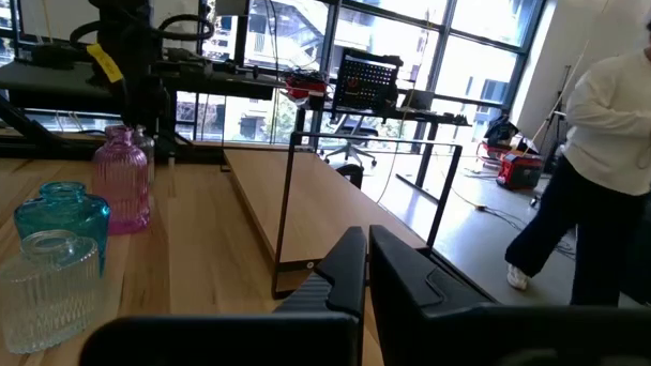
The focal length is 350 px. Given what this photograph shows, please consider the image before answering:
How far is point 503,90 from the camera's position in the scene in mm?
4749

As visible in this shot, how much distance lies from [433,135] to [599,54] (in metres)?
3.14

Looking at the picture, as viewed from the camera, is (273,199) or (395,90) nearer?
(273,199)

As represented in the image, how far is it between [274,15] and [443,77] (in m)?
2.31

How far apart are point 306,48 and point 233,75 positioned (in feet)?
8.62

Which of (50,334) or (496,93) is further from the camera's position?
(496,93)

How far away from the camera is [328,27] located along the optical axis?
11.725 ft

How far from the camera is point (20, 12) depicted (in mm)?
2431

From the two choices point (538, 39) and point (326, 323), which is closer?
point (326, 323)

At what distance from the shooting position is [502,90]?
474.4 cm

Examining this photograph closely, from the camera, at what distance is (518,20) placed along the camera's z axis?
442.1cm

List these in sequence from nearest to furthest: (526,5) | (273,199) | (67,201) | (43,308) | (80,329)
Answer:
1. (43,308)
2. (80,329)
3. (67,201)
4. (273,199)
5. (526,5)

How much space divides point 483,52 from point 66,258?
5.05m

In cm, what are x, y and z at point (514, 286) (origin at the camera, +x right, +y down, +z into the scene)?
(117.3, 64.2, 211.9)

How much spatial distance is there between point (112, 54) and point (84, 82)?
0.79 meters

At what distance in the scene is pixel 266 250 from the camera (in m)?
0.45

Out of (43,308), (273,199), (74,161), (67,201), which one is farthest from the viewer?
(74,161)

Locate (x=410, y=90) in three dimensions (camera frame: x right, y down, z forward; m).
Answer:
(0.753, -0.818, 3.049)

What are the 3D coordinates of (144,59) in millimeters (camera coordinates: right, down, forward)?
(-224, -153, 430)

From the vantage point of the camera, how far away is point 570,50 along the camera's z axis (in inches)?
181.23

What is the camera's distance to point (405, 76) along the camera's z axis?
2787 millimetres

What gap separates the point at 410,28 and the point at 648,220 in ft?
9.61

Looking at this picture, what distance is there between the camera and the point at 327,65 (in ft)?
12.12
